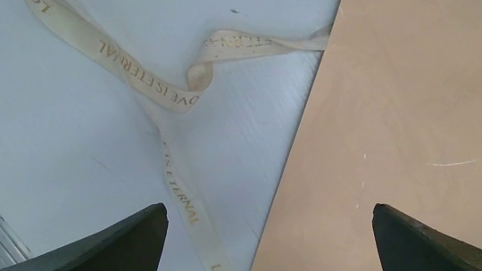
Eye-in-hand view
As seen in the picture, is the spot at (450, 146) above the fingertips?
yes
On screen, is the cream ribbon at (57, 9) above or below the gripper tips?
above
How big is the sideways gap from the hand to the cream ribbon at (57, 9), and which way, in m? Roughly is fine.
0.18 m to the left
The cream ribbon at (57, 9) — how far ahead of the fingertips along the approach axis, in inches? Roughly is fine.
8 in
